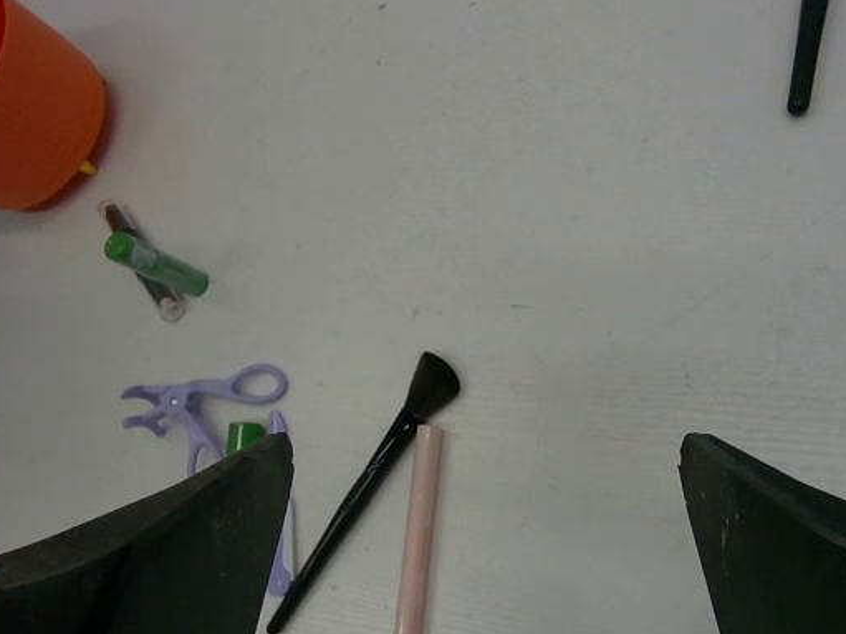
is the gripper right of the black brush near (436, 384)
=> yes
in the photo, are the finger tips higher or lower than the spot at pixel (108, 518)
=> higher
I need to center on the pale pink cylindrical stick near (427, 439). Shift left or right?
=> left
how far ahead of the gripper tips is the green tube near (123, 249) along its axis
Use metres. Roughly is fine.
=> about 0.22 metres
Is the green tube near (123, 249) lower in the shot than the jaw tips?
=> no
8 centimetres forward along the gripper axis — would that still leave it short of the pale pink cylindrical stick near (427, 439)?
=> yes
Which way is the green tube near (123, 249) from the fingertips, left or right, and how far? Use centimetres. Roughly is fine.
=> 21 centimetres to the left
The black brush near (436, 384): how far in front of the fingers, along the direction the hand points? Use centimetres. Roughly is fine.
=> about 14 centimetres
